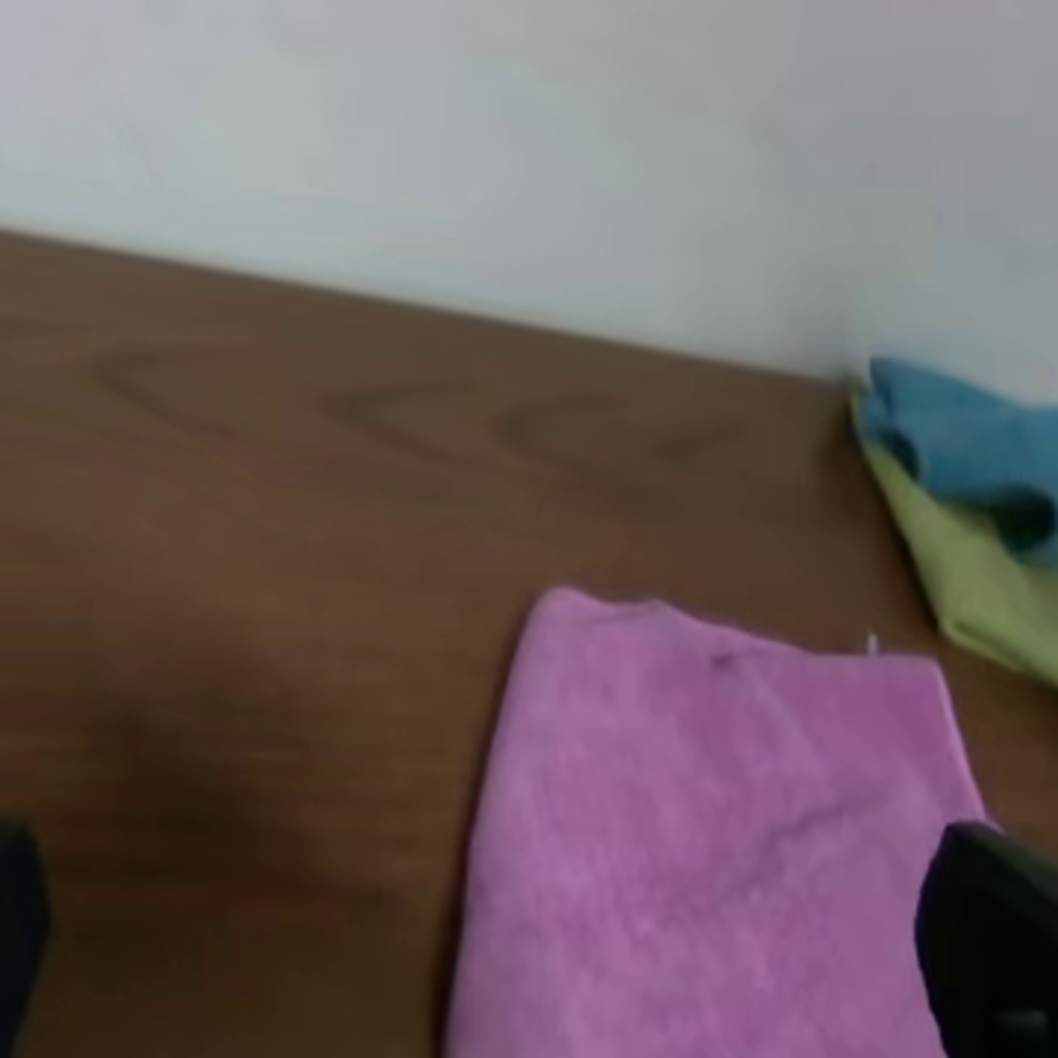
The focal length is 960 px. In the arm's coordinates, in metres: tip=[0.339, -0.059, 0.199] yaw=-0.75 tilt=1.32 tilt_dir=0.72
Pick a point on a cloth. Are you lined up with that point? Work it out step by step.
Cloth: pixel (718, 824)
Where the gripper would land if lowered straight down: below the image
Offset right in the image ≈ 0.184 m
Offset up in the image ≈ 0.158 m
Image right, in the arm's axes = (cos(yaw), sin(yaw)) = (cos(-0.75), sin(-0.75)) = (0.732, -0.682)
Image up, in the arm's axes = (-sin(yaw), cos(yaw)) = (0.682, 0.732)
Move = offset right × image right + offset up × image up = 0.184 × (0.732, -0.682) + 0.158 × (0.682, 0.732) = (0.242, -0.010) m
Target = tip + move = (0.339, -0.059) + (0.242, -0.010) = (0.581, -0.069) m
Distance to move = √(0.242² + (-0.010)²) = 0.242 m
Lined up (within 0.02 m)? 0.242 ≥ 0.02, so no
